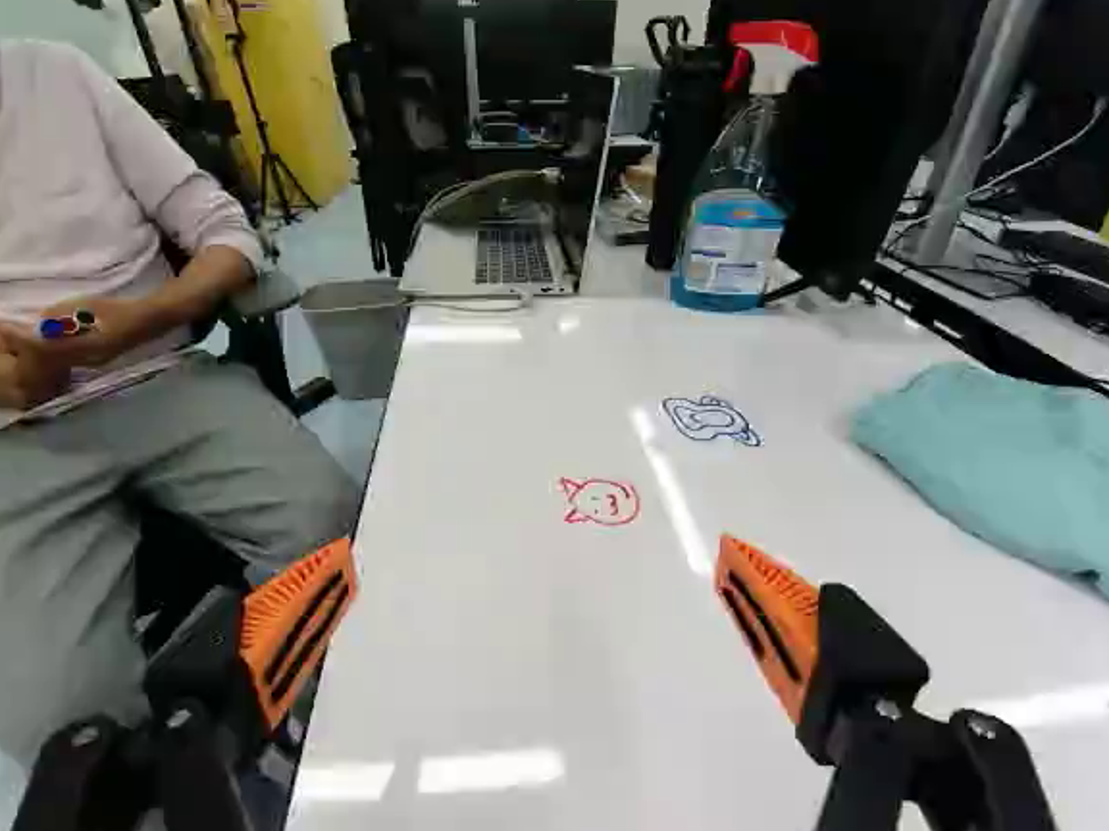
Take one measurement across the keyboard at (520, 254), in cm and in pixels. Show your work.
True size ~ 9.7 cm
Edge pixels: (478, 254), (545, 254)
Size in the image = 545 - 478 = 67 px
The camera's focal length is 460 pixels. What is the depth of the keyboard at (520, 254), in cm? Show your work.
Distance from the camera = focal length * true size / size in the image = 460 * 9.7 / 67 = 66.6 cm
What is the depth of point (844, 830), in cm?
8.2
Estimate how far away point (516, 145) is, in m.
1.691
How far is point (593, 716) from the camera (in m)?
0.208
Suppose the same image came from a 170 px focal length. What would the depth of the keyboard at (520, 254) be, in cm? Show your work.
Distance from the camera = focal length * true size / size in the image = 170 * 9.7 / 67 = 24.6 cm
